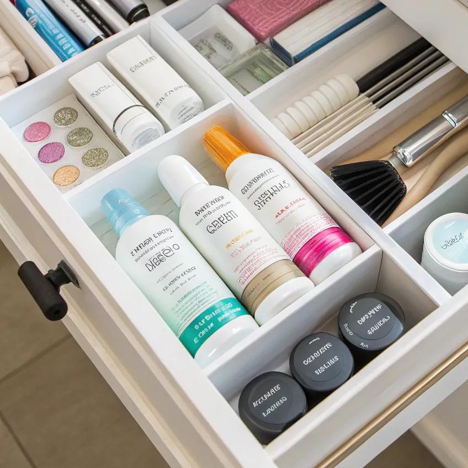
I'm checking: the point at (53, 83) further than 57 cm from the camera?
yes

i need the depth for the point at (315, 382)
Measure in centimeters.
88.6 cm

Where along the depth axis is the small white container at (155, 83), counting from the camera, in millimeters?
1028 mm

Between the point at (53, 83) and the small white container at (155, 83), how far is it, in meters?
0.089 m

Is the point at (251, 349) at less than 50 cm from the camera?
no

